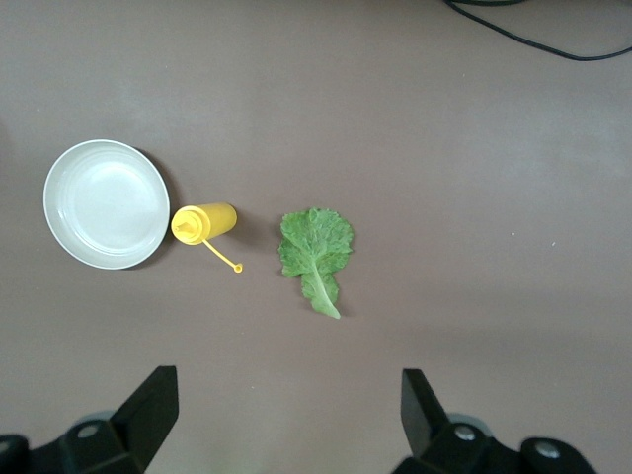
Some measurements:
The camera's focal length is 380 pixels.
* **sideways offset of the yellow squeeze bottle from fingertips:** left by 13.5 centimetres
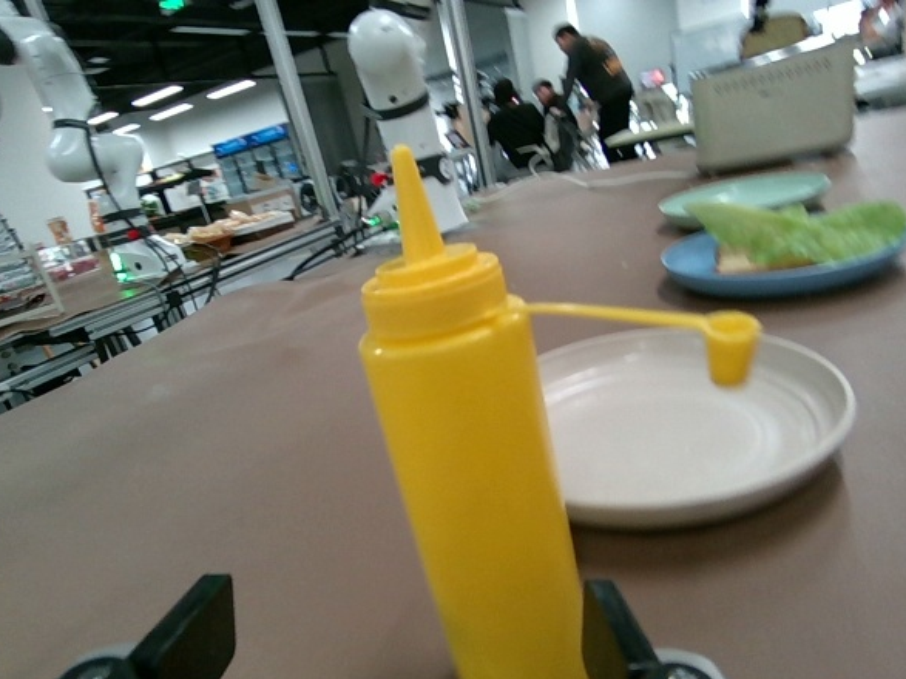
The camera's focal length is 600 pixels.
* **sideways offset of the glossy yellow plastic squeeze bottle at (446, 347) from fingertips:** right by 0.9 centimetres
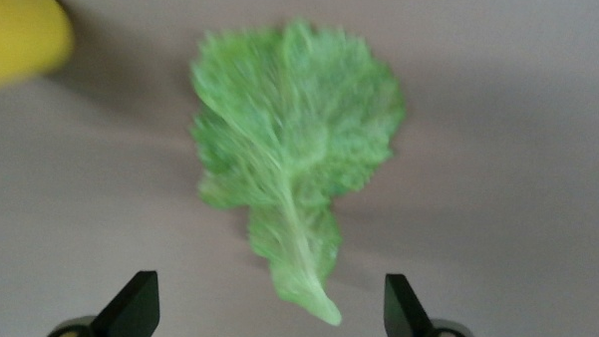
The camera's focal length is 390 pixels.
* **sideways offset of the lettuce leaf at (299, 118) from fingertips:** right by 1.1 centimetres
